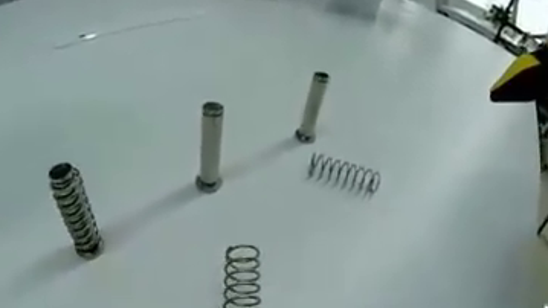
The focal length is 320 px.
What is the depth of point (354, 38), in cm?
52.7
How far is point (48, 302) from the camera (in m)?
0.14
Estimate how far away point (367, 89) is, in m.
0.36
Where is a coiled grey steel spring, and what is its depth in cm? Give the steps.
Pixel: (327, 170)
Endpoints: (310, 164), (379, 184)
Apparent span = sqrt((379 - 310)^2 + (184 - 164)^2) = 72 px
Real span ≈ 5.5 cm
Depth = focal length * real span / apparent span = 320 * 5.5 / 72 = 24.4 cm
